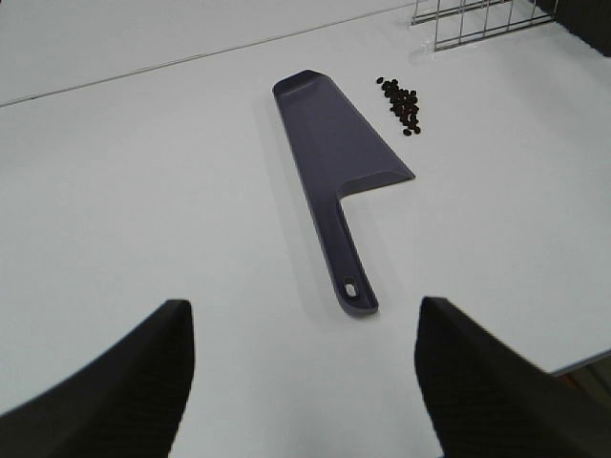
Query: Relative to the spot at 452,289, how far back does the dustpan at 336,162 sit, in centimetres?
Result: 10.8cm
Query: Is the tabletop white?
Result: Yes, it's white
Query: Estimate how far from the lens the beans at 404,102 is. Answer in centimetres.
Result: 58.8cm
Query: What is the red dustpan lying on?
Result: The dustpan is dark grey, not red; it's on a white table
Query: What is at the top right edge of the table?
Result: A black wire rack or basket
